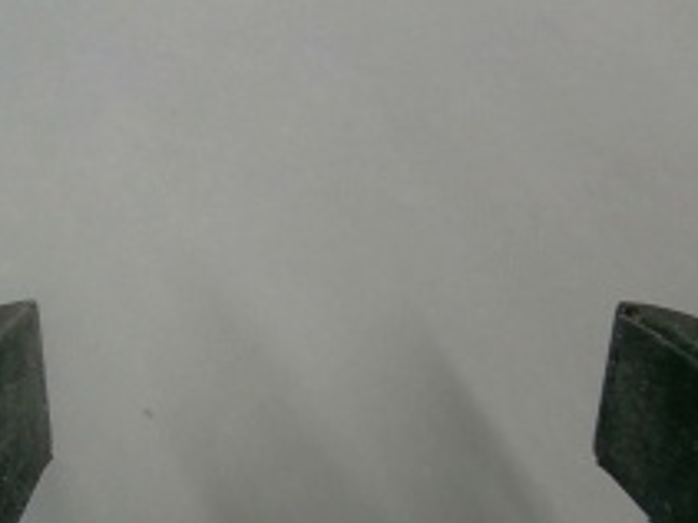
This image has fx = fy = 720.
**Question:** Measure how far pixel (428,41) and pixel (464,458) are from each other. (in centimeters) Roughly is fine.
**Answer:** Roughly 9 centimeters.

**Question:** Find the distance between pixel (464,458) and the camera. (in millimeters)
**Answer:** Looks like 128 millimeters.

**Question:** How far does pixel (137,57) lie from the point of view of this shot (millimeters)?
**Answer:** It's roughly 155 millimeters from the lens.

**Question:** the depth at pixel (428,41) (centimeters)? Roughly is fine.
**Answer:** It's about 16 centimeters away.

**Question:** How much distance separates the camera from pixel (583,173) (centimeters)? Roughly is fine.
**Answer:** 15 centimeters, roughly.

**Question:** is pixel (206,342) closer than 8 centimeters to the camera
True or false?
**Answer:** False

